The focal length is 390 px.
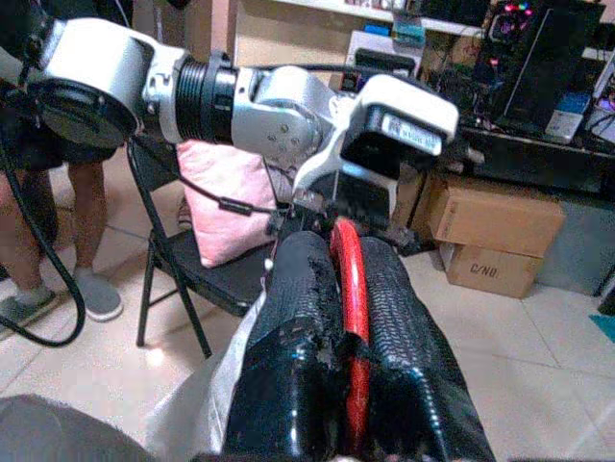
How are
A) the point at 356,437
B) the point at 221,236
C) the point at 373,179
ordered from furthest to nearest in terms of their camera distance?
the point at 221,236
the point at 373,179
the point at 356,437

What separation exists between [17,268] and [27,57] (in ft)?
3.423

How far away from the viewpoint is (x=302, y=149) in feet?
0.912

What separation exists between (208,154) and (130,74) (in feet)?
2.118

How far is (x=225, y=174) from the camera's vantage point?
911mm

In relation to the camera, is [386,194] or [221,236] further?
[221,236]

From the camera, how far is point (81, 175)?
1096mm

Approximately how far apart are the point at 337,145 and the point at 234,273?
73.2cm

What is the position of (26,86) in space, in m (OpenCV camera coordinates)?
(-0.187, -0.093, 0.258)

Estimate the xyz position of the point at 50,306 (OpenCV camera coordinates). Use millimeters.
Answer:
(-762, 237, 1148)

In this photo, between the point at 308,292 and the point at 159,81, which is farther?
the point at 159,81

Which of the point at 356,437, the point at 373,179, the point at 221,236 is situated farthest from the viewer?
the point at 221,236

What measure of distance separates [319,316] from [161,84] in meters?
0.267

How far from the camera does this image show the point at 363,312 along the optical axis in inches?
2.51

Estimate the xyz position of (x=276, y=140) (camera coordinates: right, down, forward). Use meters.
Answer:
(-0.023, -0.062, 0.282)

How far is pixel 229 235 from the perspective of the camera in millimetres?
928

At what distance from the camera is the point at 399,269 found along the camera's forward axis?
0.079 meters

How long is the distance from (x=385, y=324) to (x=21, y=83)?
30.5 centimetres

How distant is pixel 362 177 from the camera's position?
0.223 metres

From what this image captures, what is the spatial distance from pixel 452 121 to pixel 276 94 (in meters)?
0.125

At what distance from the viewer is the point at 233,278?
91.9cm

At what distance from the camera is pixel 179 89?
27.9 cm

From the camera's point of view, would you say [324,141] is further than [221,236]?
No
